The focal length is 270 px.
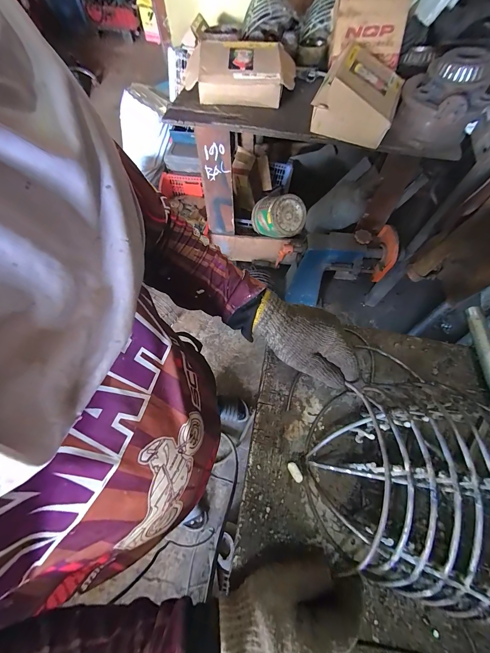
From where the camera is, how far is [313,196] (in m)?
1.76

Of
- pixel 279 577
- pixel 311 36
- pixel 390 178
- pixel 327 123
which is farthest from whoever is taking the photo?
pixel 311 36

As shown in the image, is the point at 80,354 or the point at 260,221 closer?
the point at 80,354

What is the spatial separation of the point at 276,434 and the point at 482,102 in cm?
99.6

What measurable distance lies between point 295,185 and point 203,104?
1.00 m

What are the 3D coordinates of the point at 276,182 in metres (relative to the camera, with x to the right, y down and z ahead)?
(0.180, -0.818, 1.542)

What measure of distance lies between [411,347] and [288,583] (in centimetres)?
34.0

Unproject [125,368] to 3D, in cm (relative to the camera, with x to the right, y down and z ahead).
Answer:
(-9.7, 3.4, 22.4)

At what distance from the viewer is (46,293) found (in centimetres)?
14.9

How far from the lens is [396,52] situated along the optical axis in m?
0.82

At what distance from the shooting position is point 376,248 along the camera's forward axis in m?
1.13

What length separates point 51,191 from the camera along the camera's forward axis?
153 mm

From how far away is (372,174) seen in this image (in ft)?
3.43

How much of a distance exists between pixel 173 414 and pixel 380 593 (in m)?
0.32

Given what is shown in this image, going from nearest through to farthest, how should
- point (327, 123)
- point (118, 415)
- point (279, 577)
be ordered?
1. point (118, 415)
2. point (279, 577)
3. point (327, 123)

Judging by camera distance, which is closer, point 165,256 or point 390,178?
point 165,256

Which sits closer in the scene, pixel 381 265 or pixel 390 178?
pixel 390 178

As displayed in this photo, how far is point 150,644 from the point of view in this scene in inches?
9.47

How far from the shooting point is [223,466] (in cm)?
114.6

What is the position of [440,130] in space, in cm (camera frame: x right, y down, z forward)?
(52.8, -53.1, 73.0)

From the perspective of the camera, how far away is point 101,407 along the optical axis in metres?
0.21

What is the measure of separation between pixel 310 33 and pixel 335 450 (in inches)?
58.14

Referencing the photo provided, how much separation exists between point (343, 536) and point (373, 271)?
996 mm
